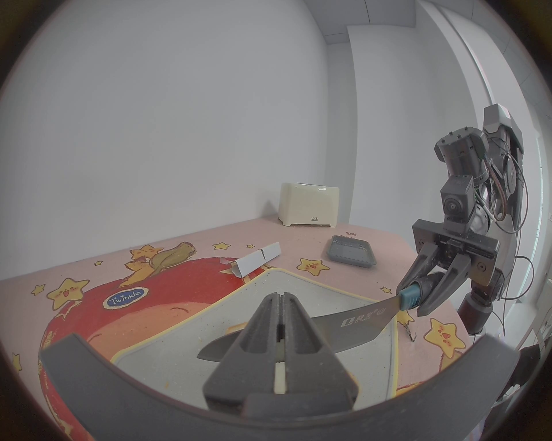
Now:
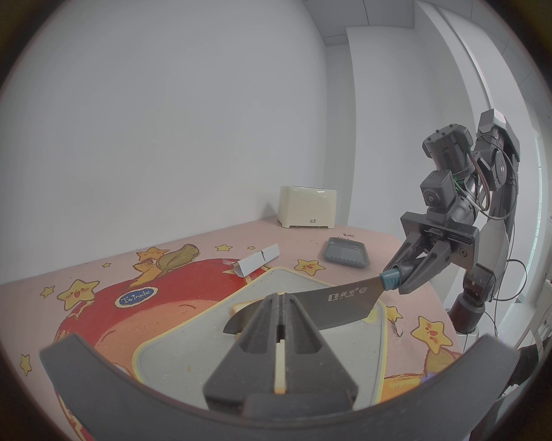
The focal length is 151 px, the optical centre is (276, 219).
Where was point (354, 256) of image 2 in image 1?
[359, 255]
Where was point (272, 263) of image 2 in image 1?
[272, 262]
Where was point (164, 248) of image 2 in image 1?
[158, 246]
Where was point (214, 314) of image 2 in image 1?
[209, 316]
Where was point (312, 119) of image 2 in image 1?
[313, 117]
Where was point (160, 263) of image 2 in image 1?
[154, 262]
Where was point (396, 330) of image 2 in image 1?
[409, 335]
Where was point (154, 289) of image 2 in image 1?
[145, 290]
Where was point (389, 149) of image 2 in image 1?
[390, 148]
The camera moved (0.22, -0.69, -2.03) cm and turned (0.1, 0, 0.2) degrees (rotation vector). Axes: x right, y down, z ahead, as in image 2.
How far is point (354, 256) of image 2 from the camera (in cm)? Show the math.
In image 1: (359, 255)
Lens distortion: too large to triangulate
Estimated depth ≈ 33.9 cm
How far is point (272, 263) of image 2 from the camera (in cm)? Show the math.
In image 1: (272, 262)
Lens distortion: small
With the camera's turn undone = (272, 262) rotated by (-0.1, 0, -0.2) degrees = (272, 262)
Disparity in y = 262 − 263 = -1 px, too small to triangulate
Estimated depth ≈ 29.6 cm
